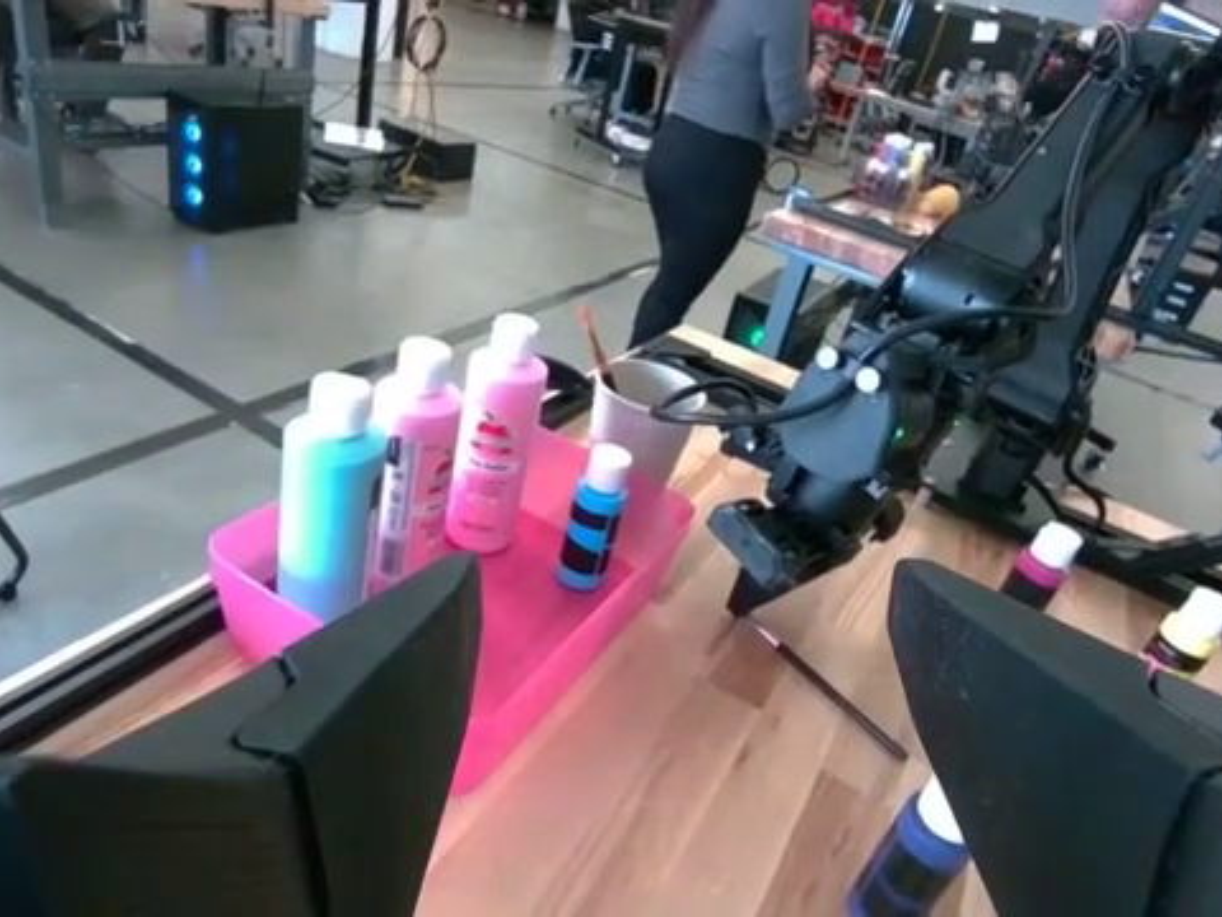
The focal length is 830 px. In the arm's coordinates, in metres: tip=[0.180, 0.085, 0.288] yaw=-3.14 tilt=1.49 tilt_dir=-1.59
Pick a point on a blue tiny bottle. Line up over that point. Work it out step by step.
Blue tiny bottle: at (922, 857)
Going straight down, the gripper lands: below the picture
Offset right in the picture ≈ 0.177 m
Offset up in the picture ≈ 0.163 m
Picture right, in the arm's axes = (cos(yaw), sin(yaw)) = (cos(-3.14), sin(-3.14)) = (-1.000, -0.002)
Picture up, in the arm's axes = (-sin(yaw), cos(yaw)) = (0.002, -1.000)
Move = offset right × picture right + offset up × picture up = 0.177 × (-1.000, -0.002) + 0.163 × (0.002, -1.000) = (-0.177, -0.163) m
Goal = tip + move = (0.180, 0.085) + (-0.177, -0.163) = (0.003, -0.078) m
Distance to move = √((-0.177)² + (-0.163)²) = 0.241 m
Lined up to begin with (within 0.02 m)? 0.241 ≥ 0.02, so no
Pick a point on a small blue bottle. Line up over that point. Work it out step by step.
Small blue bottle: at (599, 495)
Going straight down, the gripper lands: below the picture
Offset right in the picture ≈ 0.020 m
Offset up in the picture ≈ 0.375 m
Picture right, in the arm's axes = (cos(yaw), sin(yaw)) = (cos(-3.14), sin(-3.14)) = (-1.000, -0.002)
Picture up, in the arm's axes = (-sin(yaw), cos(yaw)) = (0.002, -1.000)
Move = offset right × picture right + offset up × picture up = 0.020 × (-1.000, -0.002) + 0.375 × (0.002, -1.000) = (-0.019, -0.375) m
Goal = tip + move = (0.180, 0.085) + (-0.019, -0.375) = (0.161, -0.290) m
Distance to move = √((-0.019)² + (-0.375)²) = 0.375 m
Lined up to begin with (within 0.02 m)? 0.375 ≥ 0.02, so no
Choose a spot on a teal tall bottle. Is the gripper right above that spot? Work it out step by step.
Teal tall bottle: at (334, 447)
Going straight down, the gripper lands: below the picture
Offset right in the picture ≈ -0.118 m
Offset up in the picture ≈ 0.264 m
Picture right, in the arm's axes = (cos(yaw), sin(yaw)) = (cos(-3.14), sin(-3.14)) = (-1.000, -0.002)
Picture up, in the arm's axes = (-sin(yaw), cos(yaw)) = (0.002, -1.000)
Move = offset right × picture right + offset up × picture up = -0.118 × (-1.000, -0.002) + 0.264 × (0.002, -1.000) = (0.119, -0.264) m
Goal = tip + move = (0.180, 0.085) + (0.119, -0.264) = (0.299, -0.179) m
Distance to move = √(0.119² + (-0.264)²) = 0.290 m
Lined up (within 0.02 m)? 0.290 ≥ 0.02, so no
